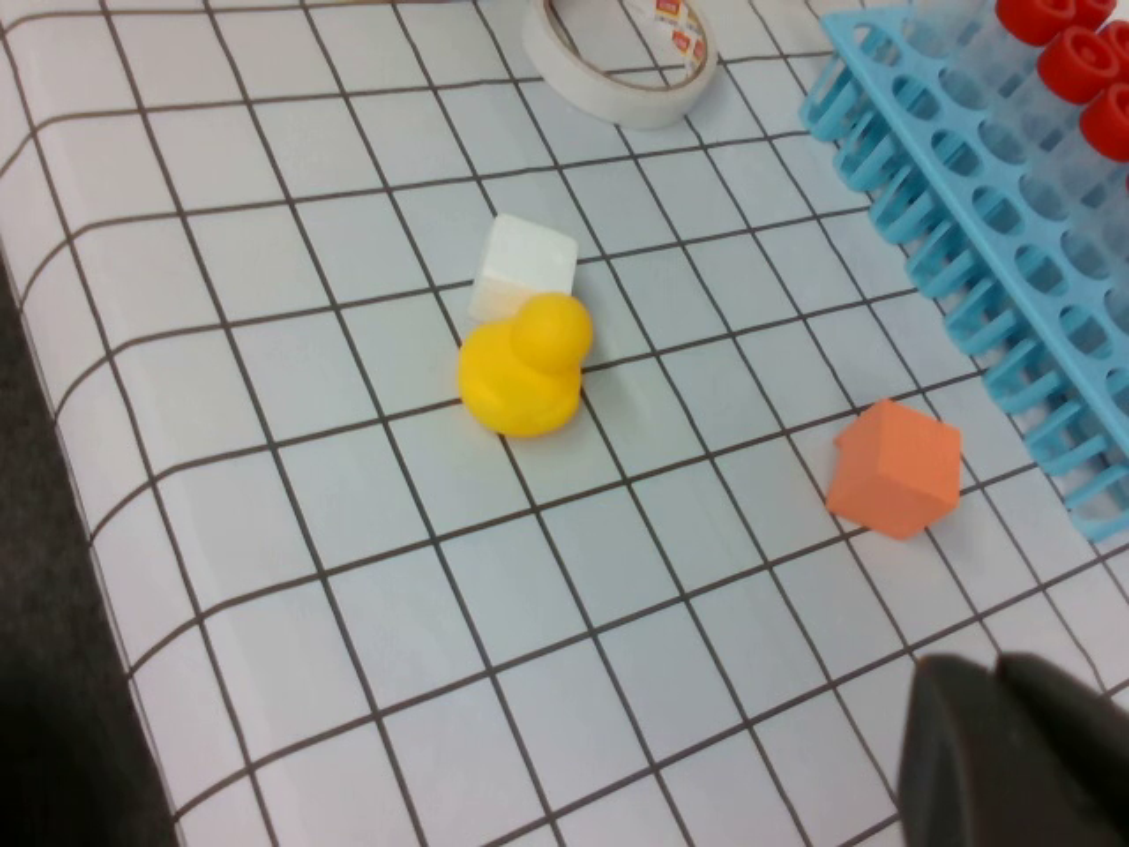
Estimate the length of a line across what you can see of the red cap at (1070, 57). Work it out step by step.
True size ≈ 2.8 cm
Edges: (1053, 40), (1101, 89)
Apparent size = sqrt((1101 - 1053)^2 + (89 - 40)^2) = 69 px
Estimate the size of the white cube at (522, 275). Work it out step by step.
True size ≈ 3.6 cm
Edges: (480, 263), (571, 291)
Apparent size = sqrt((571 - 480)^2 + (291 - 263)^2) = 95 px
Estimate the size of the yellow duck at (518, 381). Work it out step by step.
True size ≈ 5.2 cm
Edges: (508, 435), (536, 295)
Apparent size = sqrt((536 - 508)^2 + (435 - 295)^2) = 143 px
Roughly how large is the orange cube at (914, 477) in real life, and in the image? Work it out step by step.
True size ≈ 4.9 cm
Edges: (838, 447), (958, 495)
Apparent size = sqrt((958 - 838)^2 + (495 - 447)^2) = 129 px
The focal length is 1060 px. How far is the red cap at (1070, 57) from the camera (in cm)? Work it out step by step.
Distance = focal length * true size / apparent size = 1060 * 2.8 / 69 = 43.0 cm
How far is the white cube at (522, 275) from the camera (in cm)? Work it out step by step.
Distance = focal length * true size / apparent size = 1060 * 3.6 / 95 = 40.2 cm
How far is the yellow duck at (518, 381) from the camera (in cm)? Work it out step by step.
Distance = focal length * true size / apparent size = 1060 * 5.2 / 143 = 38.5 cm
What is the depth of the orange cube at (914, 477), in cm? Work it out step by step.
Distance = focal length * true size / apparent size = 1060 * 4.9 / 129 = 40.3 cm
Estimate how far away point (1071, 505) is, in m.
0.481
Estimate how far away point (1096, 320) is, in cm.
47.2
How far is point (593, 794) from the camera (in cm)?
34.5
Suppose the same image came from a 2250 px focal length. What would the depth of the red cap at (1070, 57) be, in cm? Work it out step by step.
Distance = focal length * true size / apparent size = 2250 * 2.8 / 69 = 91.3 cm
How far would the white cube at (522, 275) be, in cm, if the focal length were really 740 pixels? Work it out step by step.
Distance = focal length * true size / apparent size = 740 * 3.6 / 95 = 28.0 cm
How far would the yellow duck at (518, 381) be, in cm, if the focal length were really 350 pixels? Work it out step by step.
Distance = focal length * true size / apparent size = 350 * 5.2 / 143 = 12.7 cm
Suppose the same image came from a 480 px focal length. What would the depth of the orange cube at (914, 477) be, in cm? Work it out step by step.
Distance = focal length * true size / apparent size = 480 * 4.9 / 129 = 18.2 cm
